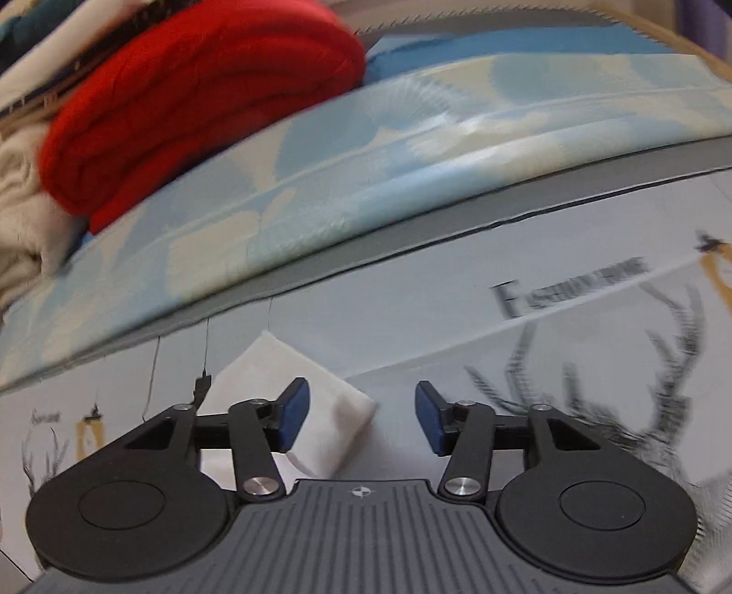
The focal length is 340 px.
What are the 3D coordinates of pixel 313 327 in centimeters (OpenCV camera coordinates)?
(-3.6, 1.6, 25.6)

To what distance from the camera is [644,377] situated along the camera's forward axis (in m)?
0.16

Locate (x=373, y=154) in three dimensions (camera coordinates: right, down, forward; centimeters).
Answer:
(1.3, -16.3, 34.3)

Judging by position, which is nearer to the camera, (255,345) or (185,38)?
(255,345)

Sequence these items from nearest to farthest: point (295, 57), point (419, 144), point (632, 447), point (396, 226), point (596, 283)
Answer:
point (632, 447) < point (596, 283) < point (396, 226) < point (419, 144) < point (295, 57)

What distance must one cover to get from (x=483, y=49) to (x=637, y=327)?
1.796ft

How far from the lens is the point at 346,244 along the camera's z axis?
0.959 feet

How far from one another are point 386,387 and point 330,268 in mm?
115

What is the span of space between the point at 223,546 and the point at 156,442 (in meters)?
0.05

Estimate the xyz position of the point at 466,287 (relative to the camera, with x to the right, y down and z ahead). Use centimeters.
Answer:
(7.4, -1.3, 23.6)

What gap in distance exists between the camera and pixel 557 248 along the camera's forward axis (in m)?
0.23

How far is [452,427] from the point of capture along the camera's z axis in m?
0.09

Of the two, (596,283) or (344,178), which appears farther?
(344,178)

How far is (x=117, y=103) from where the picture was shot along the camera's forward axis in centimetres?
33.5

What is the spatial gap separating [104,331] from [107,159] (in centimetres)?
30.6

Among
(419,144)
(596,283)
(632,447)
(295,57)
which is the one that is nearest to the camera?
(632,447)

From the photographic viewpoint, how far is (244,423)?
8.4 centimetres

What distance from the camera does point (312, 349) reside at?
0.25 m

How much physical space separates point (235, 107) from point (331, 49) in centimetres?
16.5

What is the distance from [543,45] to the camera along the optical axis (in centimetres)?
43.3

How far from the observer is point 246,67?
0.37 m

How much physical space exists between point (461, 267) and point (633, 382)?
0.15m

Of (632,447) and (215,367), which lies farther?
(215,367)
